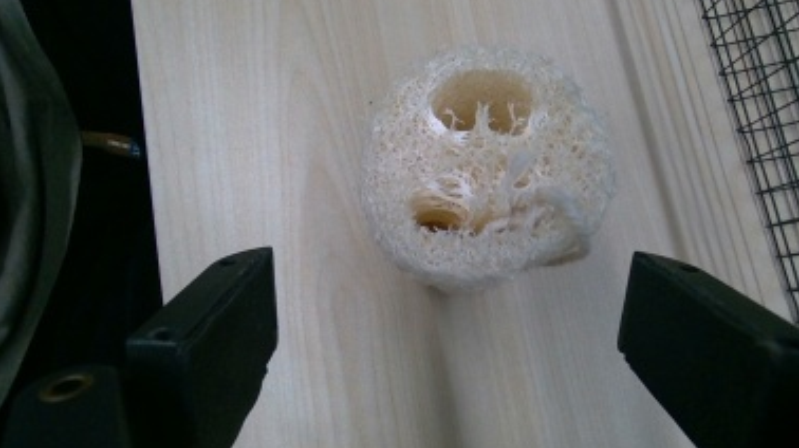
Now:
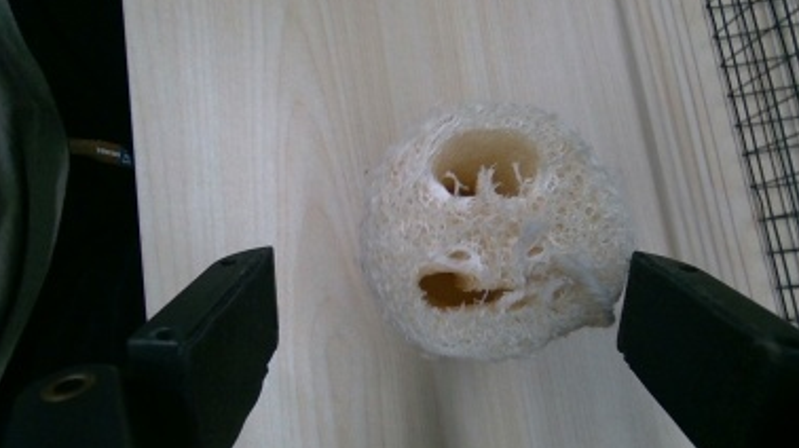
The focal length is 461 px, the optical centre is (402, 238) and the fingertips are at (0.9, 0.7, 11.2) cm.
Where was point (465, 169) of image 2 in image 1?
[462, 107]
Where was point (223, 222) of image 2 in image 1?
[230, 187]
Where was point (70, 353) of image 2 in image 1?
[88, 335]
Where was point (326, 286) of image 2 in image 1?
[330, 242]
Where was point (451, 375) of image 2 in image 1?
[453, 323]
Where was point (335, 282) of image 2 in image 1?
[338, 237]
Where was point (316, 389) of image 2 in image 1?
[324, 342]
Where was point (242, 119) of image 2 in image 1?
[244, 89]
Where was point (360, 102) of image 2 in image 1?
[358, 69]
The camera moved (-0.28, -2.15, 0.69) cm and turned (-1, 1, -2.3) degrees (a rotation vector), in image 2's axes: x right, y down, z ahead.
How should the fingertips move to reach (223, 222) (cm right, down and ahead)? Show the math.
Match in image 1: (230, 187)
Lens distortion: small
With the camera's turn undone = (230, 187) rotated by (1, -1, 2.3) degrees = (223, 171)
Shift in y = 171 - 222 = -51 px
Pixels from centre = 171 - 238 = -67 px
Depth = (focal length * move down - pixels from centre * move ahead) / shift = (461 * (-2.15) - (-67) * 0.69) / (-51) = (-991.15 - (-46.23)) / (-51) = -944.92 / (-51) = 18.5 cm
Right of the camera = (x - centre x) * depth / focal length = (223 - 402) * 18.5 / 461 = -7.2 cm
Down from the camera = (y - centre y) * depth / focal length = (222 - 238) * 18.5 / 461 = -0.6 cm
From the fingertips = (right, down, depth) - fingertips = (-7.2, -0.6, 18.5) - (0.9, 0.7, 11.2) = (-8.1, -1.3, 7.3) cm
Between the fingers? no
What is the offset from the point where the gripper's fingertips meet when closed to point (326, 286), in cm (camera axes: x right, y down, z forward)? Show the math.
Match in image 1: (330, 242)
Lens distortion: small
With the camera's turn undone = (330, 242) rotated by (1, -1, 2.3) degrees = (322, 231)
Shift in y = 231 - 286 = -55 px
Pixels from centre = 231 - 238 = -7 px
Depth = (focal length * move down - pixels from centre * move ahead) / shift = (461 * (-2.15) - (-7) * 0.69) / (-55) = (-991.15 - (-4.83)) / (-55) = -986.32 / (-55) = 17.9 cm
Right of the camera = (x - centre x) * depth / focal length = (326 - 402) * 17.9 / 461 = -3.0 cm
Down from the camera = (y - centre y) * depth / focal length = (286 - 238) * 17.9 / 461 = 1.9 cm
From the fingertips = (right, down, depth) - fingertips = (-3.0, 1.9, 17.9) - (0.9, 0.7, 11.2) = (-3.9, 1.2, 6.7) cm
Between the fingers? no
